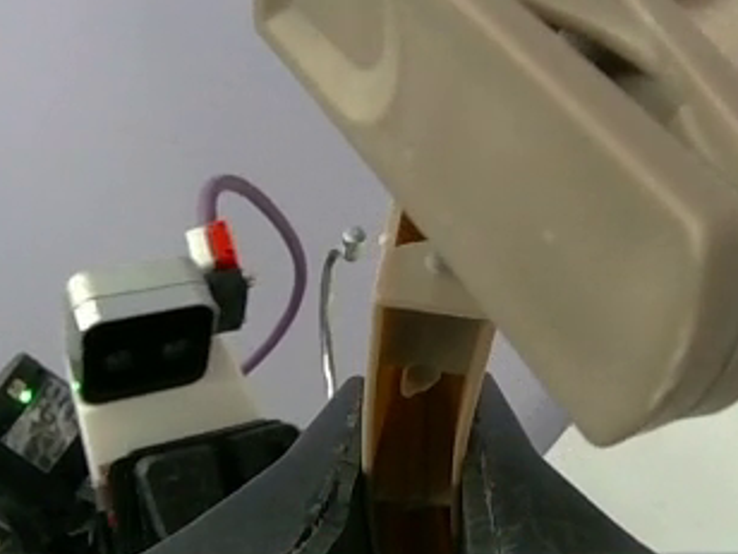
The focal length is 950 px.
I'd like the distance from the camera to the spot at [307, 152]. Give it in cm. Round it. The camera is 74 cm from the spot at [307, 152].
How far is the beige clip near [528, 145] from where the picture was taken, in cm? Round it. It's about 7 cm away.
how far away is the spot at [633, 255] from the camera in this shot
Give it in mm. Roughly 63 mm.
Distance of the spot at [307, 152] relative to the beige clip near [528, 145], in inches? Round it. They're about 27 in apart.
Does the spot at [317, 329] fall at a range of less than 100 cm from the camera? yes
